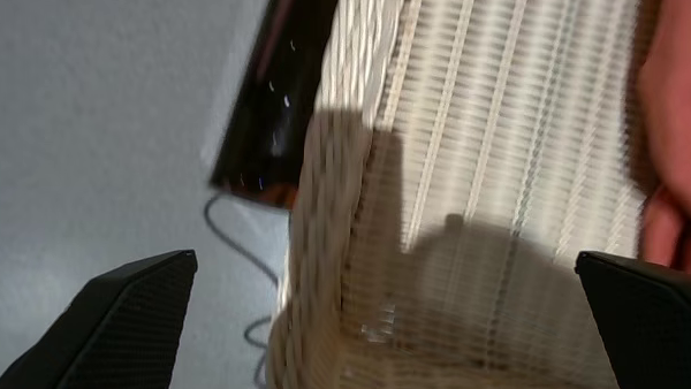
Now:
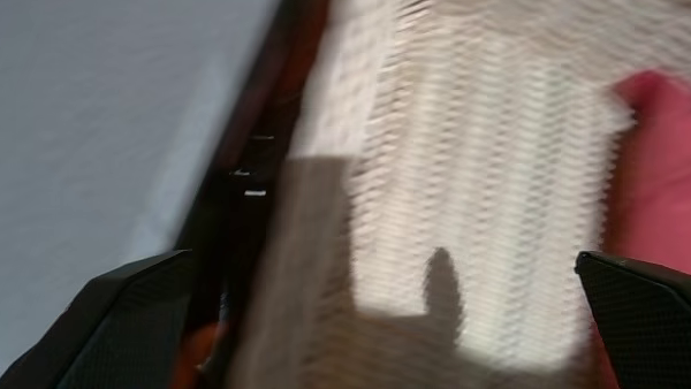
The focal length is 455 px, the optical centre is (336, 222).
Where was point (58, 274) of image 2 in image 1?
[158, 145]
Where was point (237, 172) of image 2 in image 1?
moved
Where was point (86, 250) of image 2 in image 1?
[179, 123]
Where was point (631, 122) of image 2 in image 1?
out of view
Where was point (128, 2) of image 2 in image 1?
out of view
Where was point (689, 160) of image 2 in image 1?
out of view
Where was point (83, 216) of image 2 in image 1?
[173, 94]
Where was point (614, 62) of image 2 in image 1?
out of view
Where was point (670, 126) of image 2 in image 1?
out of view
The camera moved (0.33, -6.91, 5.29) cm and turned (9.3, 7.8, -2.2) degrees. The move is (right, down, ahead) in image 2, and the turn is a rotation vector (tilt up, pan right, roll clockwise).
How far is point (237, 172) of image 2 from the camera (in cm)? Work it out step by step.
Match in image 1: it moved, so can't triangulate
Depth ≈ 16.8 cm
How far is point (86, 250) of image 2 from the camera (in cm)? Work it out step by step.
Match in image 1: (179, 123)
Lens distortion: small
Without the rotation = (179, 123) rotated by (-9.3, -7.8, 2.2) degrees = (113, 188)
Shift in y = 188 - 250 = -62 px
Pixels from centre = 188 - 222 = -34 px
Depth = (focal length × move down - pixels from centre × move ahead) / shift = (455 × (-6.91) - (-34) × 5.29) / (-62) = (-3144.05 - (-179.86)) / (-62) = -2964.19 / (-62) = 47.8 cm
